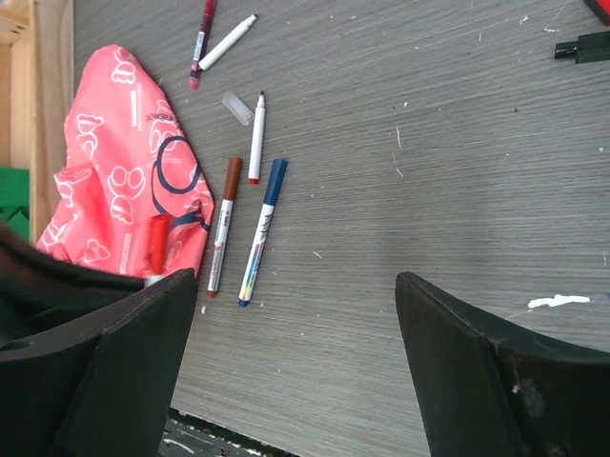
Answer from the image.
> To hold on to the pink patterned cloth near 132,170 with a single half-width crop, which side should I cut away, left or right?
Right.
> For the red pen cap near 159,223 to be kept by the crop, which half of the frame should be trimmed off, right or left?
Right.
